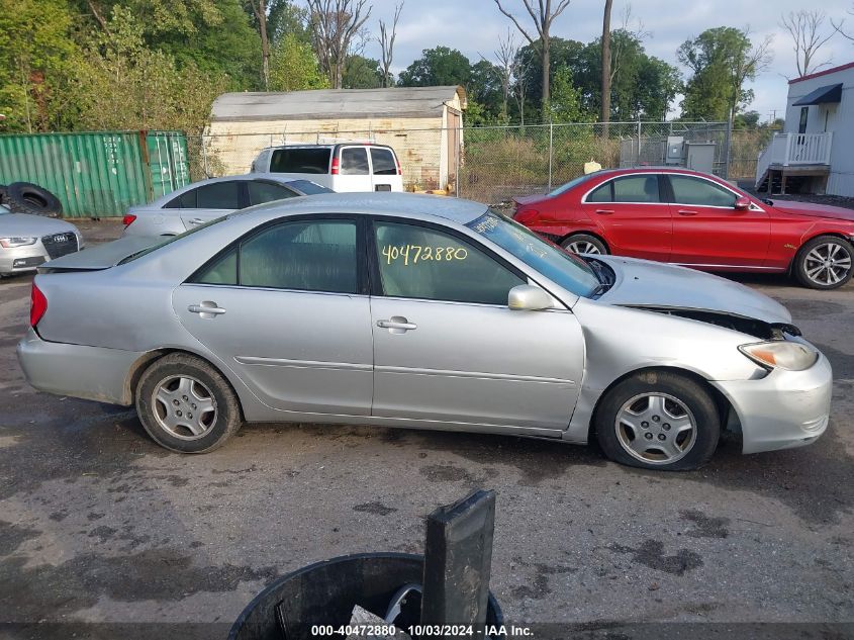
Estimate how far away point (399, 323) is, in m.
4.195
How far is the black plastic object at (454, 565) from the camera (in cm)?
153.3
